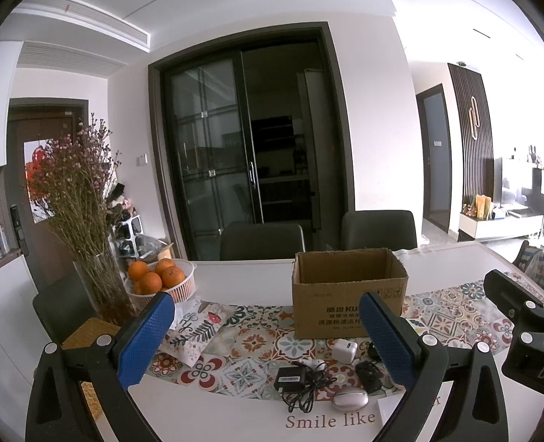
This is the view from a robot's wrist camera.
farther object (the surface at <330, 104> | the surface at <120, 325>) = The surface at <330, 104>
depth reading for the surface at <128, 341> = 6.4 cm
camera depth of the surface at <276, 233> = 91.8 cm
